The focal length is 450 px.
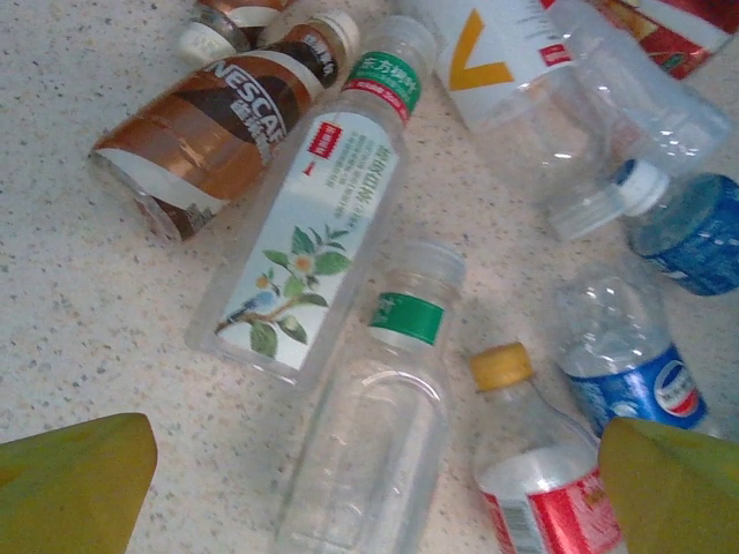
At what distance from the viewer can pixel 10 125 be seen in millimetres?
234

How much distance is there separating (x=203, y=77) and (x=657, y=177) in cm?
25.2

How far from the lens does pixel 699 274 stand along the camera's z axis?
0.259 metres

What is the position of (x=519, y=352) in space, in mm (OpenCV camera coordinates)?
(74, 38, 222)

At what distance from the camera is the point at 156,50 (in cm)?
26.0

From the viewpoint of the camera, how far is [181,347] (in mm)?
229

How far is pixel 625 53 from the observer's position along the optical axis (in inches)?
10.62

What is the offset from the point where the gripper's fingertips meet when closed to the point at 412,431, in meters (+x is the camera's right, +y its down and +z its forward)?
(0.017, 0.031, 0.096)

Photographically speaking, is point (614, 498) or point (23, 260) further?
point (23, 260)

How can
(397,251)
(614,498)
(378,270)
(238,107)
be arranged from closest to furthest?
(614,498) < (238,107) < (397,251) < (378,270)

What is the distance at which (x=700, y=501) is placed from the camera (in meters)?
0.066

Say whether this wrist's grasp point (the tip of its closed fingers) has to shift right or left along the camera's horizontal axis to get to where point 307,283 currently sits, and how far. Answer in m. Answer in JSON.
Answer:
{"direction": "left", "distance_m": 0.027}

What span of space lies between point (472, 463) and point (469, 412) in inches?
1.07

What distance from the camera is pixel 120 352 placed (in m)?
0.222

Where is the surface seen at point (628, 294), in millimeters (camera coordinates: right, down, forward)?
(126, 9, 217)

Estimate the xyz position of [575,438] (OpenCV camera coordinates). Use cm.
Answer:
(9.8, 7.7, 21.2)

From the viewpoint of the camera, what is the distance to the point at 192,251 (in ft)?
0.789

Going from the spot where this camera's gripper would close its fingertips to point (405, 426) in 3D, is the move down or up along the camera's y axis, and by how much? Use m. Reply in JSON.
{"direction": "down", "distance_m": 0.029}

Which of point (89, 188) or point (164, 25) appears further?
point (164, 25)

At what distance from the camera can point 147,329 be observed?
0.227 meters

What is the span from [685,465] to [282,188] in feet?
0.552

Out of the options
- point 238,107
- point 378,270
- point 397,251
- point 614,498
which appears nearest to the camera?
point 614,498

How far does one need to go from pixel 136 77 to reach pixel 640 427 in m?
0.288

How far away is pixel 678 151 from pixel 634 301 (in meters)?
0.113

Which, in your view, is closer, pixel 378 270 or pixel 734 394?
pixel 378 270

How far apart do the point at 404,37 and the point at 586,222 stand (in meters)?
0.142

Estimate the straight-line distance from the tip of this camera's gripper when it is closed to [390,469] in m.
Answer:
0.102
